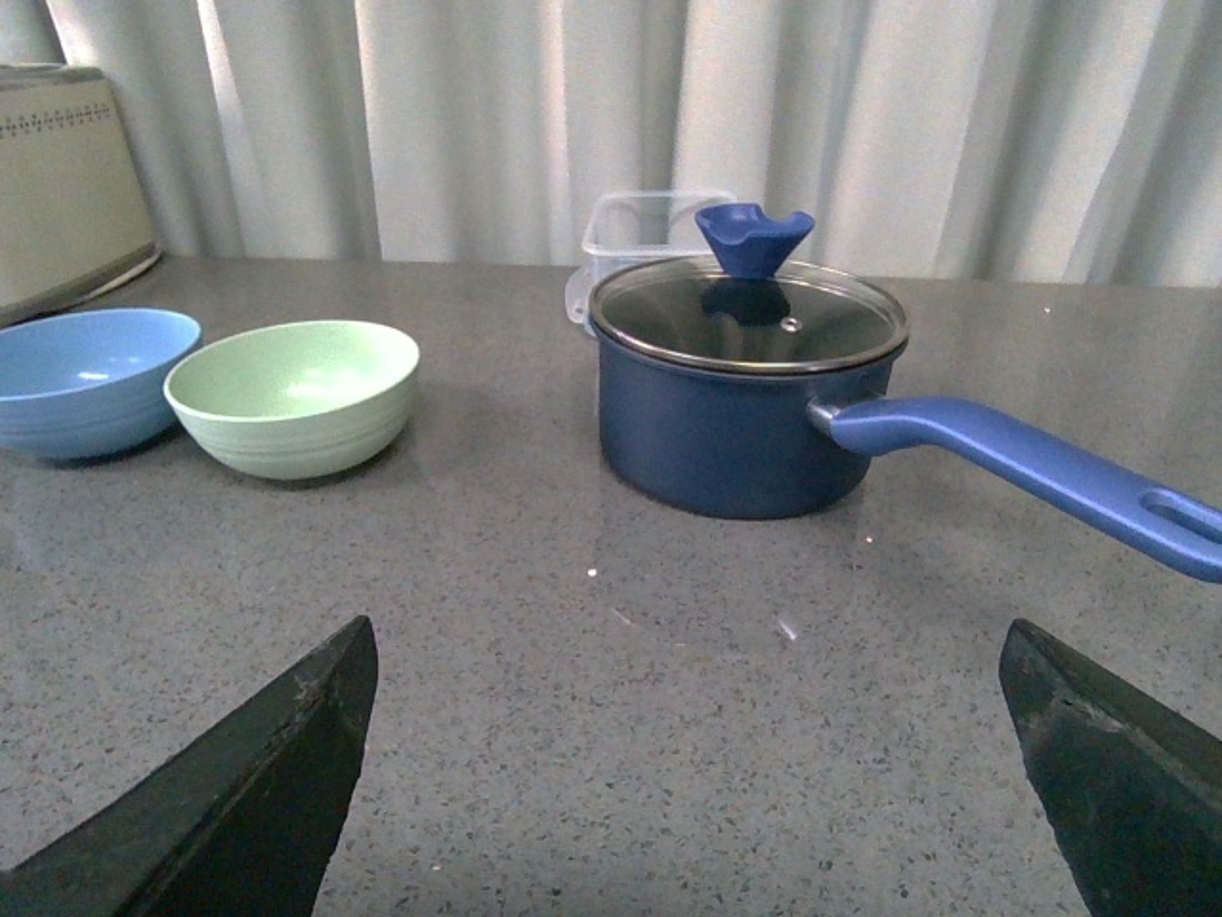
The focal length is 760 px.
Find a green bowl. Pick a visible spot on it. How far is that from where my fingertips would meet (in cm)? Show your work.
Where the fingertips would meet: at (671, 638), depth ≈ 10.0 cm
Green bowl: at (270, 396), depth ≈ 46.8 cm
Ahead = object depth - fingertip depth = 46.8 - 10.0 = 36.8 cm
Right of the fingertips ≈ -21.9 cm
Down from the fingertips ≈ -6.7 cm
Straight-line distance = sqrt(ahead^2 + right^2 + down^2) = sqrt(36.8^2 + (-21.9)^2 + (-6.7)^2) = 43.3 cm
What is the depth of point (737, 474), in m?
0.373
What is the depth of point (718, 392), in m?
0.350
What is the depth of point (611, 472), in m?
0.430
